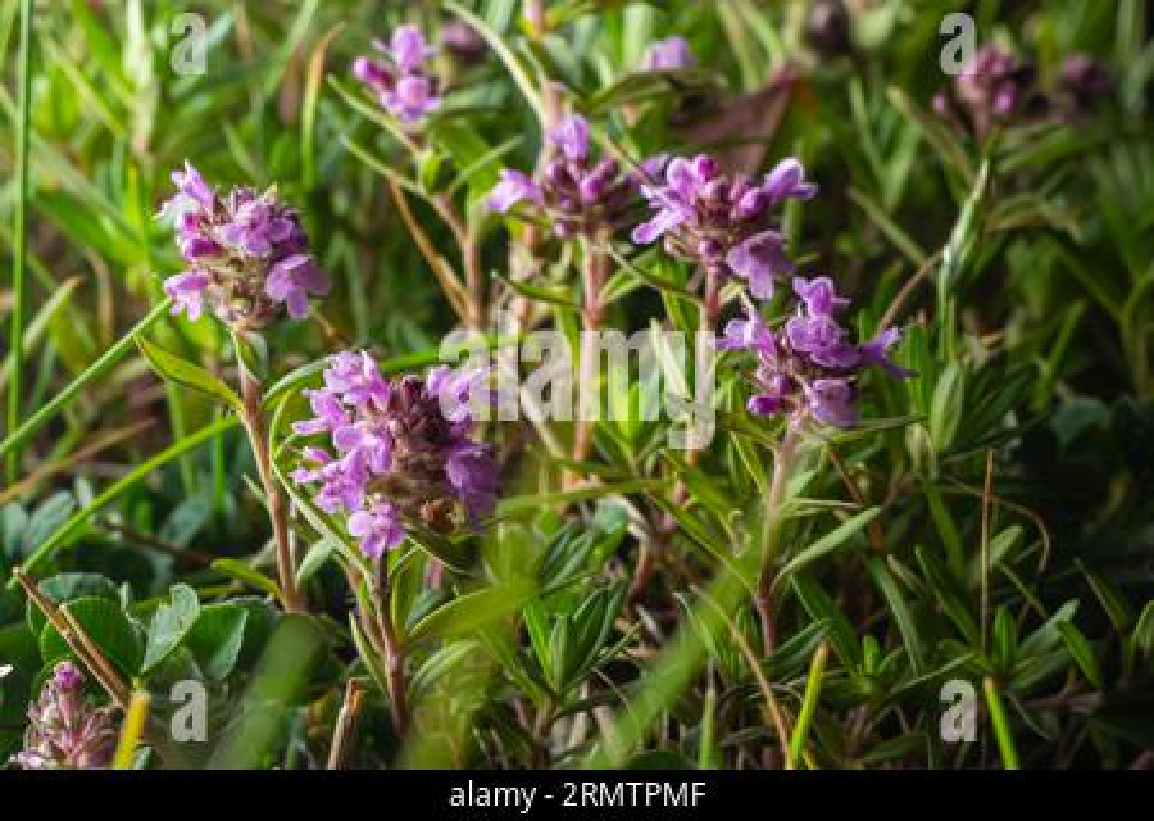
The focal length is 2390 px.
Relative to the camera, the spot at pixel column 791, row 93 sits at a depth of twenty-nine centimetres.
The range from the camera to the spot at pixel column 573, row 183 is twenty-three centimetres.
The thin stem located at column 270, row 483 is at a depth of twenty-one centimetres.
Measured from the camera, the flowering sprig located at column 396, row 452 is twenty centimetres away.
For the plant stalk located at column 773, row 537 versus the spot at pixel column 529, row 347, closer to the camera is the plant stalk located at column 773, row 537.
